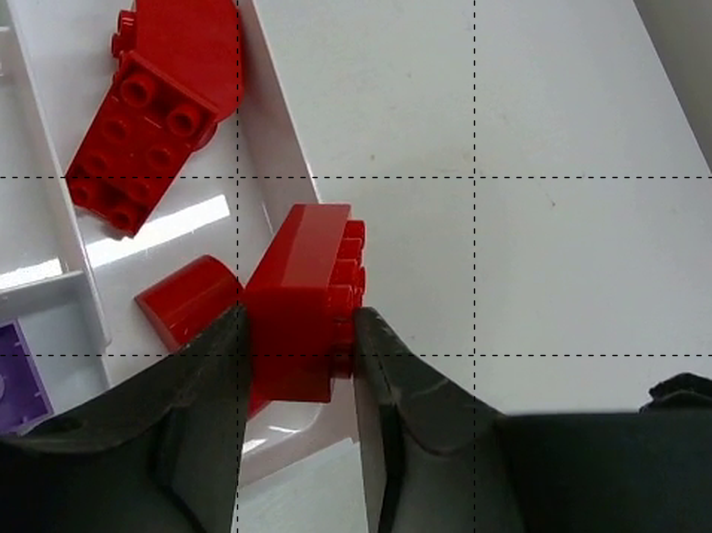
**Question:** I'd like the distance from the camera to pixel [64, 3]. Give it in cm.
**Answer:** About 22 cm

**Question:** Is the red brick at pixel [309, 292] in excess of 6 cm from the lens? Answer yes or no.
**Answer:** Yes

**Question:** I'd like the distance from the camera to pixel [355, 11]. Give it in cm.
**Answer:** About 29 cm

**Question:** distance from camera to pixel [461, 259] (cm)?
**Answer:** About 30 cm

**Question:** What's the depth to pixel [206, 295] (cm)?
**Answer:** About 21 cm

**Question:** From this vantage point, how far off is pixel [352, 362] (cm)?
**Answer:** About 14 cm

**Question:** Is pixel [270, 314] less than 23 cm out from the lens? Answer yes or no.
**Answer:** Yes

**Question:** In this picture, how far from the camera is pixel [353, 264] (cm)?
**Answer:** About 15 cm

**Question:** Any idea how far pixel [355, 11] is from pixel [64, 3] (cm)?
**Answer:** About 14 cm

